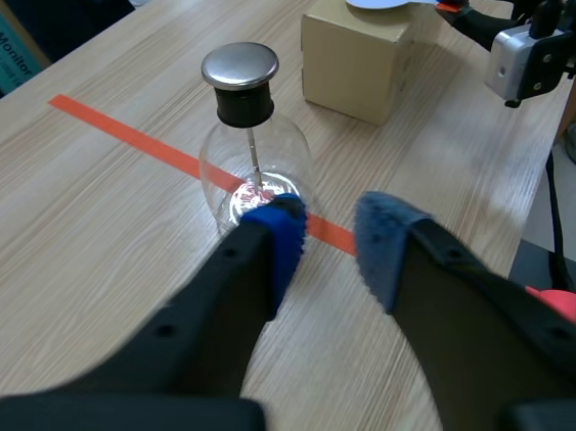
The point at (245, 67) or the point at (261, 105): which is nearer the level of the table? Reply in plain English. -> The point at (261, 105) is lower.
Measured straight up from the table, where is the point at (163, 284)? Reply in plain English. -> Its height is 0.000 m.
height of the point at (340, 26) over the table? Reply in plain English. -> Its height is 0.101 m.
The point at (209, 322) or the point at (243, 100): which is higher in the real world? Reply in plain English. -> The point at (209, 322) is higher.
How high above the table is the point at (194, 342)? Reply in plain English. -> It's 0.231 m up.
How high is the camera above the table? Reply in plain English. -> It's 0.307 m up.
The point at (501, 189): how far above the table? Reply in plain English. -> It's 0.000 m up.
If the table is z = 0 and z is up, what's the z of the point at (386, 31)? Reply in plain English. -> It's 0.101 m up.
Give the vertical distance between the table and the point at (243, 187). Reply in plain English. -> It's 0.068 m up.
